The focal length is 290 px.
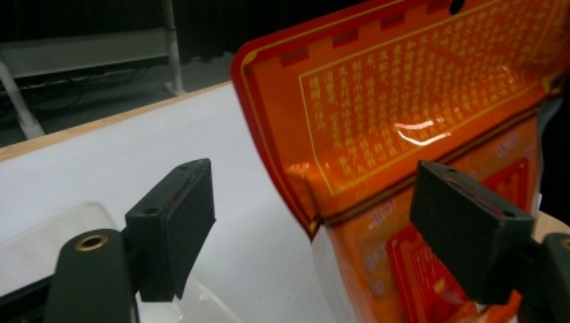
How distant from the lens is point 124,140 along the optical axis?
1.266 ft

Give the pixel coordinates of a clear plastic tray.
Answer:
(61, 236)

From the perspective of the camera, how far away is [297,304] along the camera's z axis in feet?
0.817

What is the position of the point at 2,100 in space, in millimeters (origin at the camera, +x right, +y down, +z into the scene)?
(-1403, -305, 1437)

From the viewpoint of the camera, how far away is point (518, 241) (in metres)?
0.066

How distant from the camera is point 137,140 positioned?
389 millimetres

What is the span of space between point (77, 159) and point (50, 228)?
0.103 meters

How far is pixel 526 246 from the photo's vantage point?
0.067 meters

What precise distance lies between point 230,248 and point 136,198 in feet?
0.397

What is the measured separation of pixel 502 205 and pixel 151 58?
1917mm

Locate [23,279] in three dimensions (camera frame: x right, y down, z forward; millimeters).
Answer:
(-214, 96, 238)

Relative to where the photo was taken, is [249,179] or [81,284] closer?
[81,284]

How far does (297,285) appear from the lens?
262 millimetres

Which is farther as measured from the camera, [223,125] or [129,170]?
[223,125]

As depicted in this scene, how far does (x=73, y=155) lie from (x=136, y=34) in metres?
1.452

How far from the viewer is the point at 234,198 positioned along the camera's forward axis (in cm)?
33.3

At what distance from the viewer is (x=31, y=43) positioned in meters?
1.288

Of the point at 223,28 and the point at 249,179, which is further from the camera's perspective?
the point at 223,28
